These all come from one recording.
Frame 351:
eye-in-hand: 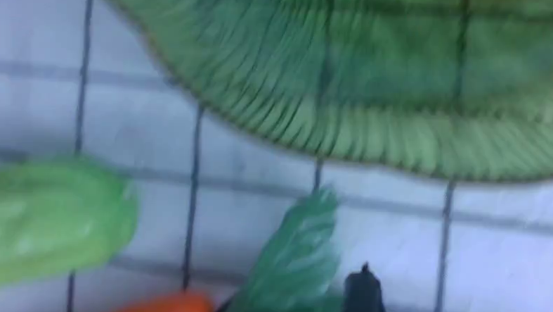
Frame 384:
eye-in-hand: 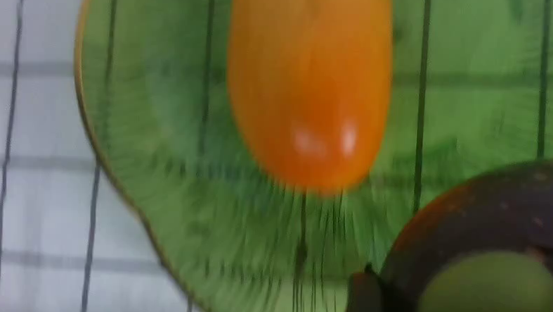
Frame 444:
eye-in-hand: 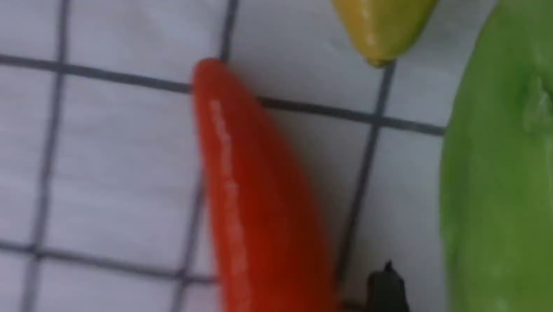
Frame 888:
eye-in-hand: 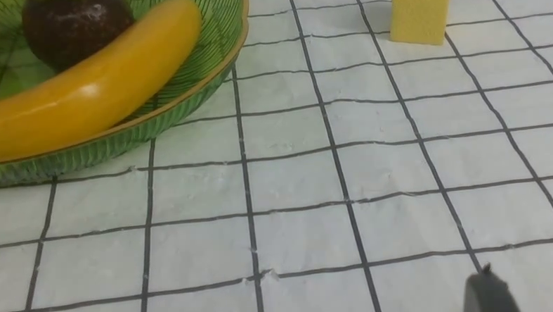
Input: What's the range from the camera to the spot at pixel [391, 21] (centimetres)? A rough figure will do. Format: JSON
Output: {"value_cm": 41}
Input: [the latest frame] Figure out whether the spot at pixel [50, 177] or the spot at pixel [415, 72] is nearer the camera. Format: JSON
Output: {"value": "spot at pixel [50, 177]"}
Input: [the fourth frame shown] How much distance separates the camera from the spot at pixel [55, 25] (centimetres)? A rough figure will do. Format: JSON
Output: {"value_cm": 37}
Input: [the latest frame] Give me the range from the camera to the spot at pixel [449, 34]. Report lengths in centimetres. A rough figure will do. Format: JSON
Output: {"value_cm": 42}
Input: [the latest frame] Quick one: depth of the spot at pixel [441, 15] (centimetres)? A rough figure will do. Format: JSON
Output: {"value_cm": 40}
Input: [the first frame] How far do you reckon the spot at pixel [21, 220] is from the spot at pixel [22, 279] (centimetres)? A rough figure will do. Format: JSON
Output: {"value_cm": 3}
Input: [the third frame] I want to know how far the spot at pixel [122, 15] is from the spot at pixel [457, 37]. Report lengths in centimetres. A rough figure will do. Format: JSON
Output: {"value_cm": 8}
